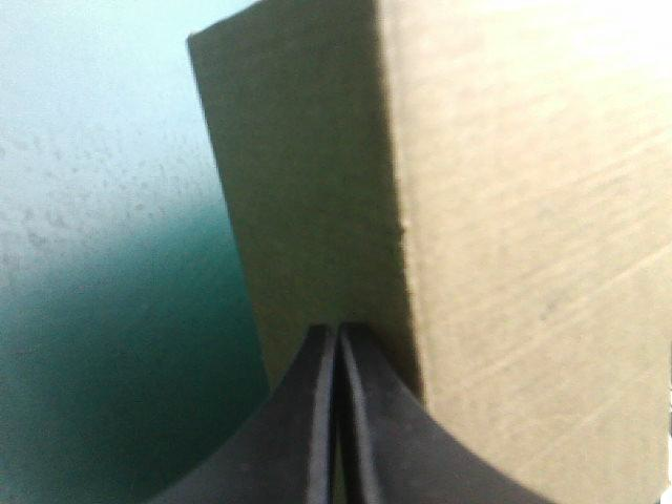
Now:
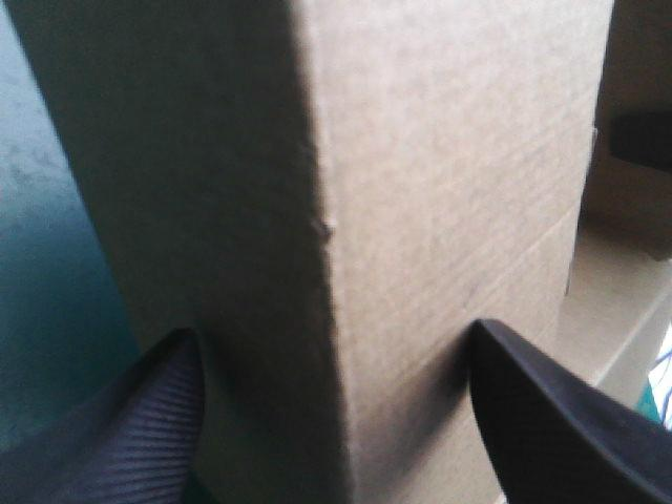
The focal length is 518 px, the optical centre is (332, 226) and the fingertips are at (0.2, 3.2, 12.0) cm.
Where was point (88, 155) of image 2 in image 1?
[242, 202]
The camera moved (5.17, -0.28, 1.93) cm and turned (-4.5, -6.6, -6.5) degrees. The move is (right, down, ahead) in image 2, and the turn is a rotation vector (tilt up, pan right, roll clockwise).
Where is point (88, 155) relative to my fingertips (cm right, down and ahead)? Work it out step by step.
In image 1: (242, 202)
Lens distortion: small
With the camera's turn undone = (242, 202) rotated by (4.5, 6.6, 6.5) degrees = (308, 155)
Disparity in x = 308 - 88 = 220 px
Pixels from centre = 308 - 332 = -24 px
Depth = (focal length · move right - pixels from centre · move ahead) / disparity = (518 · 5.17 - (-24) · 1.93) / 220 = (2678.06 - (-46.32)) / 220 = 2724.38 / 220 = 12.4 cm
Right of the camera = (x - centre x) · depth / focal length = (88 - 332) · 12.4 / 518 = -5.8 cm
Down from the camera = (y - centre y) · depth / focal length = (155 - 226) · 12.4 / 518 = -1.7 cm
From the fingertips = (right, down, depth) - fingertips = (-5.8, -1.7, 12.4) - (0.2, 3.2, 12.0) = (-6.0, -4.9, 0.4) cm
Between the fingers? no
